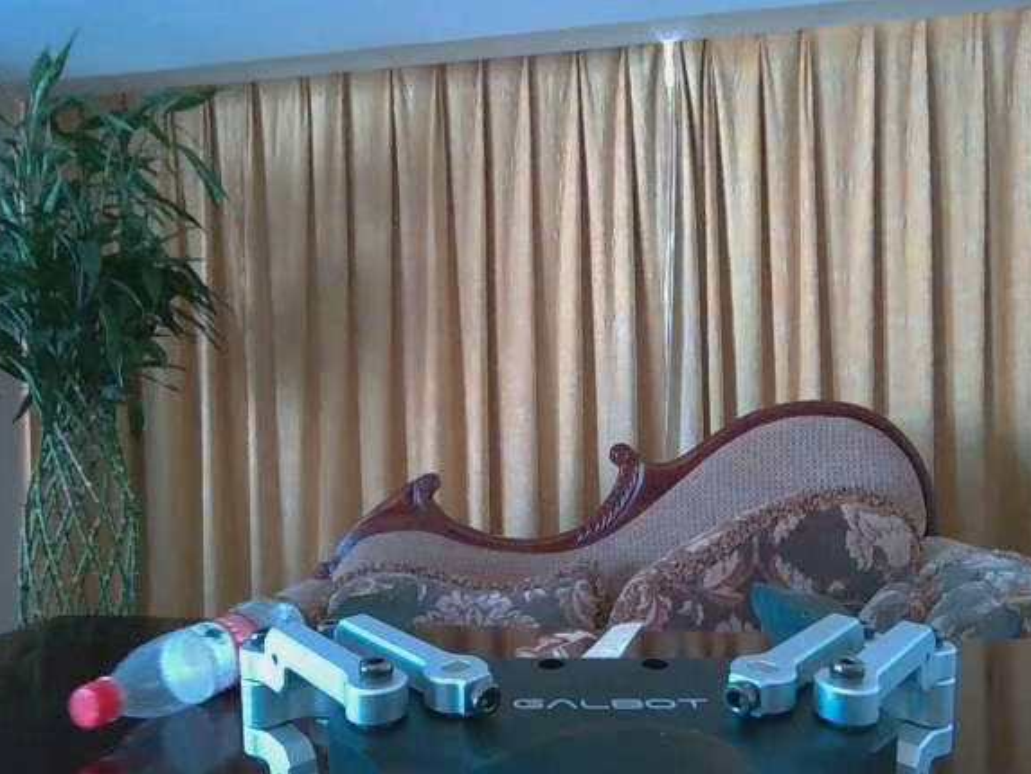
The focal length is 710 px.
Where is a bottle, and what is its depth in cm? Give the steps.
Position in the image: (170, 674)
Edges: (173, 633), (199, 700)
Size in the image = √((199 - 173)² + (700 - 633)²) = 72 px
Physical size ≈ 5.9 cm
Depth = focal length · physical size / size in the image = 710 · 5.9 / 72 = 58.2 cm
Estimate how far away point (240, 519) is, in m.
2.687
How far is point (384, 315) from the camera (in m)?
2.608
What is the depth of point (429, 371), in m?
2.583
